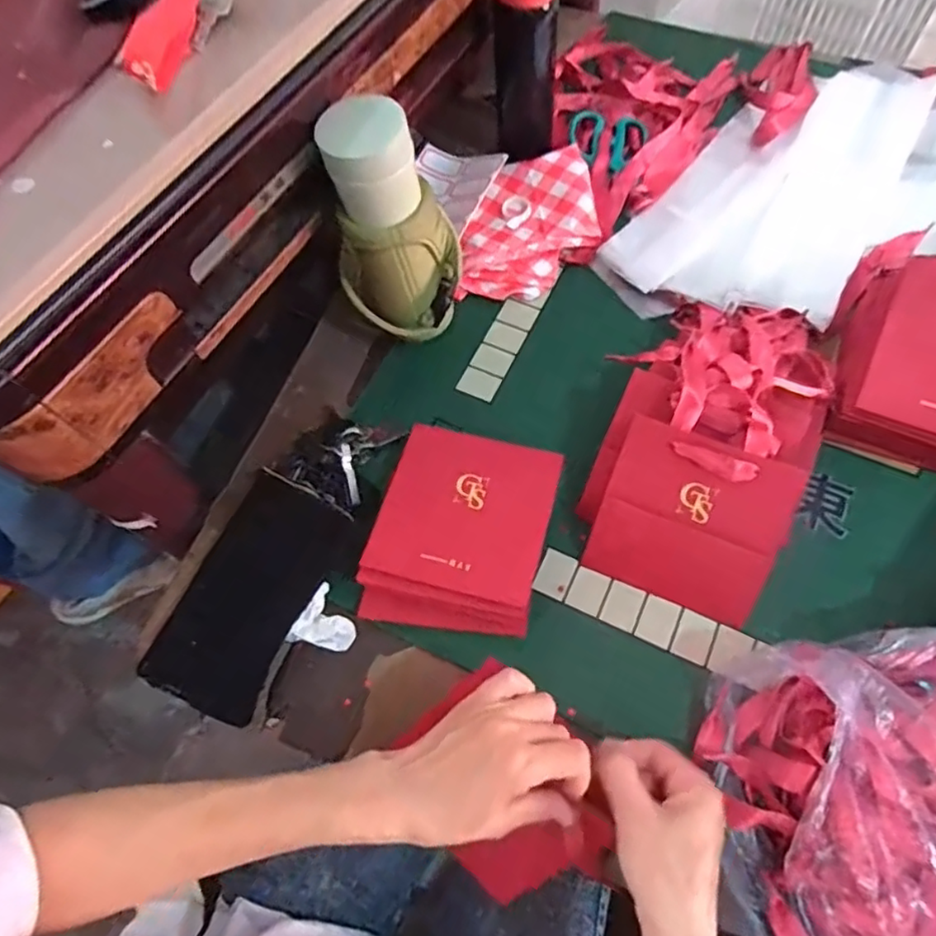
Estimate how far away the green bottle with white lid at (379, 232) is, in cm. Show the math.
Endpoints: (371, 93), (418, 341)
Physical span ≈ 22.1 cm
Span in the image = sqrt((418 - 371)^2 + (341 - 93)^2) = 252 px
Focal length ≈ 620 px
Distance from the camera = focal length * physical span / span in the image = 620 * 22.1 / 252 = 54.4 cm
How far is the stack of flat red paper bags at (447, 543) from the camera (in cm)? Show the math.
Endpoints: (478, 436), (435, 629)
Physical span ≈ 16.7 cm
Span in the image = sqrt((478 - 435)^2 + (629 - 436)^2) = 198 px
Distance from the camera = focal length * physical span / span in the image = 620 * 16.7 / 198 = 52.3 cm
